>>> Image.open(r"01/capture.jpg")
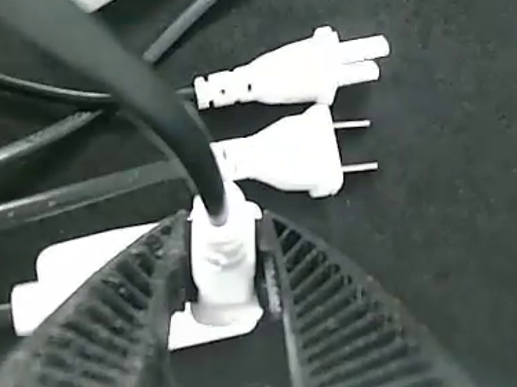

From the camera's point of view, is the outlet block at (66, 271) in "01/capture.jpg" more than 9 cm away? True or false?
true
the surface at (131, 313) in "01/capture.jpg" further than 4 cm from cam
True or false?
true
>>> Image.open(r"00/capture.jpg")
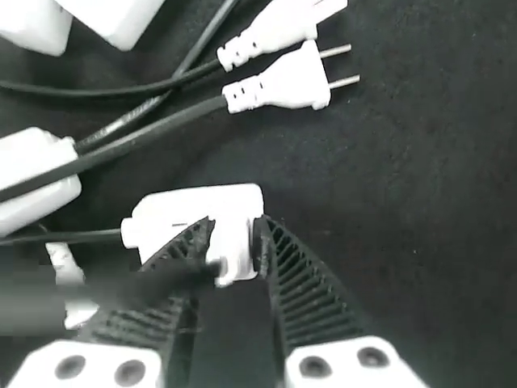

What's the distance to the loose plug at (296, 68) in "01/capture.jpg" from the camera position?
Maybe 16.3 cm.
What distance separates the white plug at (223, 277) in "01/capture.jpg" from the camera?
Maybe 12.5 cm.
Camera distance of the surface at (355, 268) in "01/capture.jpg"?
That's 11.0 cm.
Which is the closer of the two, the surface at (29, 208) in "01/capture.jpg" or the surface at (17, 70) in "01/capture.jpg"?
The surface at (29, 208) in "01/capture.jpg", I think.
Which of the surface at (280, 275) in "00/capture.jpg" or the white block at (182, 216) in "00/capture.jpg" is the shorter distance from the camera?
It's the surface at (280, 275) in "00/capture.jpg".
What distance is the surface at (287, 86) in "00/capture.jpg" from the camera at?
It's about 12.2 cm away.
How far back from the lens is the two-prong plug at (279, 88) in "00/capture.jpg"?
It's about 12.2 cm away.
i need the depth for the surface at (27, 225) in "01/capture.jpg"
Roughly 16.1 cm.
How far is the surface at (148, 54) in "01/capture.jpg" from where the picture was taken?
It's 16.9 cm away.
